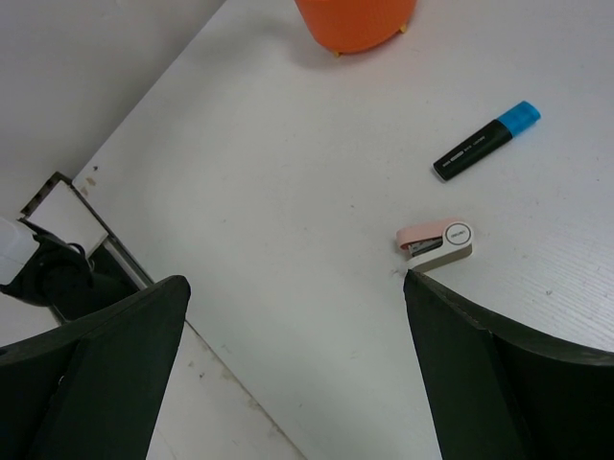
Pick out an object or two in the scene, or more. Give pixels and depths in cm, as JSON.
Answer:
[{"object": "blue-capped highlighter", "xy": [486, 141], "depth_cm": 36.4}, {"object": "small pink-and-white stapler", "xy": [436, 241], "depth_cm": 34.0}]

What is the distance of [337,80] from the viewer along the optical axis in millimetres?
489

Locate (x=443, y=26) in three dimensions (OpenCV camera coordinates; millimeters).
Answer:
(164, -251, 457)

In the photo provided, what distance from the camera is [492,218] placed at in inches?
13.71

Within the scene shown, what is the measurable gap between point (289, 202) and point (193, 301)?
16.1cm

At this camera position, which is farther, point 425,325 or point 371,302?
point 371,302

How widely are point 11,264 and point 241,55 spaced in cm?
42.6

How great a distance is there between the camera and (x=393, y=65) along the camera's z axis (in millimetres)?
462

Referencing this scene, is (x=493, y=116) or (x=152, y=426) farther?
(x=493, y=116)

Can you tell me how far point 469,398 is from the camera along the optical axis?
0.296ft

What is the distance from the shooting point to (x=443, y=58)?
438 millimetres

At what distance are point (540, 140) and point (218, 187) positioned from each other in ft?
1.21

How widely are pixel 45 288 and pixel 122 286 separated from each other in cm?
10.5

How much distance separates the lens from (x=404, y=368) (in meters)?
0.33

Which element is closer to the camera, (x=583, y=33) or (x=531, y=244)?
(x=531, y=244)

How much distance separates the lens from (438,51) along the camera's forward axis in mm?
445

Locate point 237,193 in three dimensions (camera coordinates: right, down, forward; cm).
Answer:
(-9.0, -5.0, 48.0)

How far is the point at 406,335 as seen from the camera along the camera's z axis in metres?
0.34
